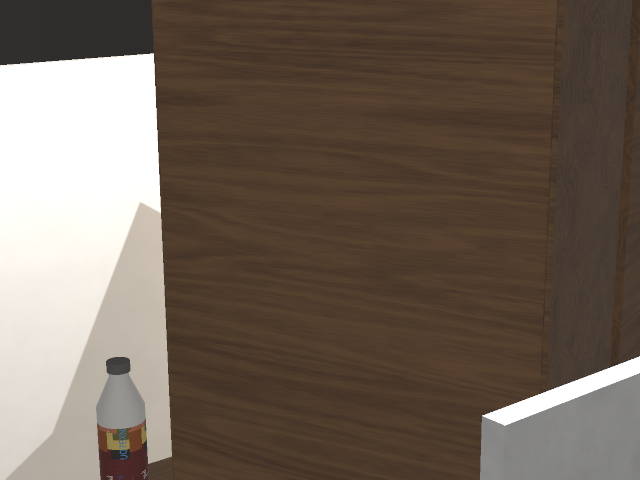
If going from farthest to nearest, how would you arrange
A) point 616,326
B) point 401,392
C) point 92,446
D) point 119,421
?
point 92,446 → point 119,421 → point 616,326 → point 401,392

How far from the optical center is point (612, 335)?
1.227m

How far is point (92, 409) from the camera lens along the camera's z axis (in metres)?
1.749

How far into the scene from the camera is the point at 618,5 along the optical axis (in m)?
1.092

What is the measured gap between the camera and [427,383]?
108.1cm

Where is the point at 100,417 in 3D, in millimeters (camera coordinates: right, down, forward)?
(-276, 224, 1430)

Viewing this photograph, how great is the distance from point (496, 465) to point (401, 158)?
378 mm

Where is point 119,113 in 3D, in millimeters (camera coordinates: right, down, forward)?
(-296, -187, 1679)

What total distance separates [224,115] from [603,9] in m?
0.375

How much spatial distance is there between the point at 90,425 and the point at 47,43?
9.426ft

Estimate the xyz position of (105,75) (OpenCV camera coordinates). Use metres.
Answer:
(-0.312, -0.239, 1.653)

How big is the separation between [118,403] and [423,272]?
21.04 inches

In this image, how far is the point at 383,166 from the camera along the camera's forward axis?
3.448 ft

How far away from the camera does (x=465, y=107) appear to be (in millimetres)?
999

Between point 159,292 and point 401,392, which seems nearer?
point 401,392

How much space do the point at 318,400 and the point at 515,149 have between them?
33.7 centimetres

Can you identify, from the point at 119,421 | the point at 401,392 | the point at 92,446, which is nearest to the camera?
the point at 401,392

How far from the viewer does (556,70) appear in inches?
37.61

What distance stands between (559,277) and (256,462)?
0.393 meters

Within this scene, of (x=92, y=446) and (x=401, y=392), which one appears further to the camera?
(x=92, y=446)

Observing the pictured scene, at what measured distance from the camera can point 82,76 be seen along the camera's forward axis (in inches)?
64.17

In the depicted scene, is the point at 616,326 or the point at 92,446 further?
the point at 92,446

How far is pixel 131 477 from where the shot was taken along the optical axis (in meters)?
1.445
